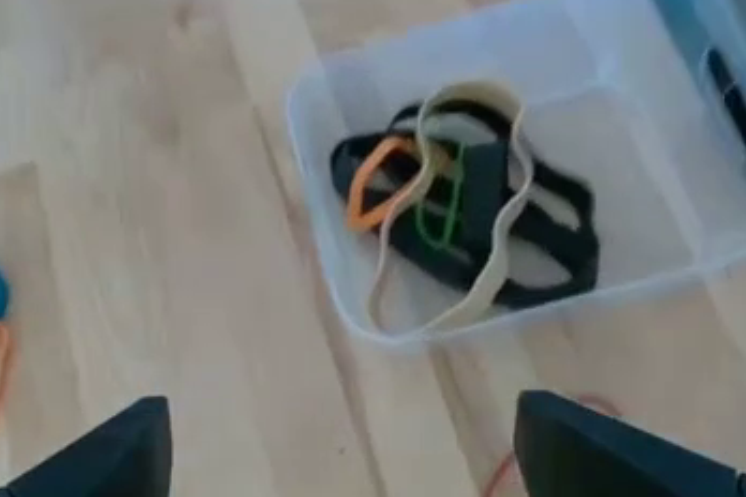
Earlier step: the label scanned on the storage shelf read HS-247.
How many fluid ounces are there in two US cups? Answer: Two US cups hold 16 US fluid ounces.
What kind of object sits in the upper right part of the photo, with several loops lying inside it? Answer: It is a translucent plastic container.
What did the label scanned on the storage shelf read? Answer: The shelf label read HS-247.
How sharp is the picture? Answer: Soft and somewhat blurry.
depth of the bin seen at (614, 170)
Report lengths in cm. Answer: 37cm
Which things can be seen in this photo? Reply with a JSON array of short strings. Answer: ["translucent plastic container", "black bands", "beige band", "orange band", "green band", "thin red loop", "blue object at the left edge", "wooden surface", "dark gripper fingers"]
